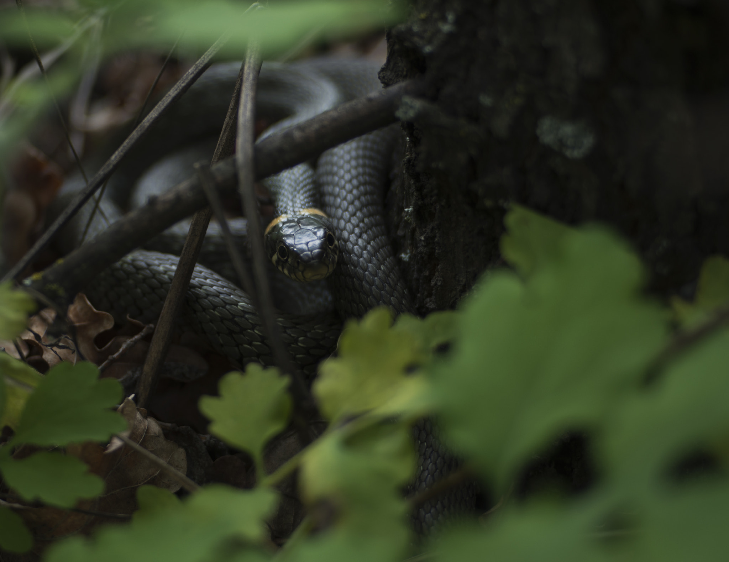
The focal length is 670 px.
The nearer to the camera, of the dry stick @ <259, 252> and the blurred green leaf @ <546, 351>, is the blurred green leaf.
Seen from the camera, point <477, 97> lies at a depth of 179 mm.
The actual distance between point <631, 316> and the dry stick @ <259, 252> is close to 82 mm.
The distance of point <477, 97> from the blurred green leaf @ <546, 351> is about 80 mm.
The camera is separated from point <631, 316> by 127 mm.
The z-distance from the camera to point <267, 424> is 149 mm.
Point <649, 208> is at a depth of 171 mm.
